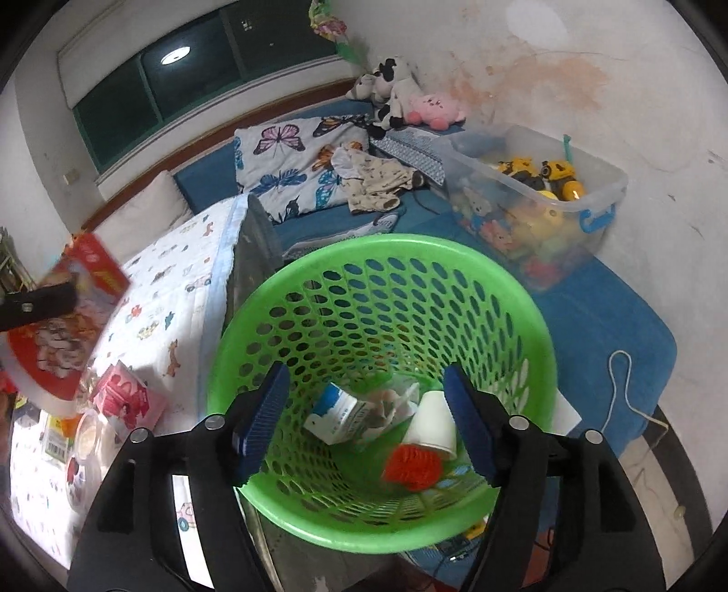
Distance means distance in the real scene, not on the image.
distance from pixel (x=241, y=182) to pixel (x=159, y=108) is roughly 1.287 m
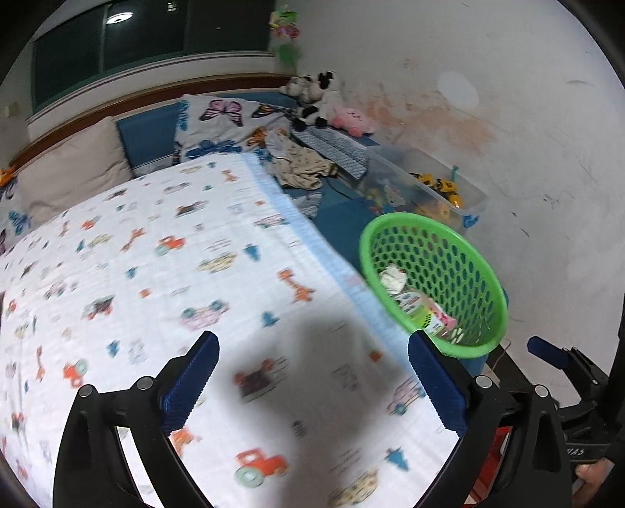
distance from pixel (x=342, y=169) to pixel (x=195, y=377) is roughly 1.088 m
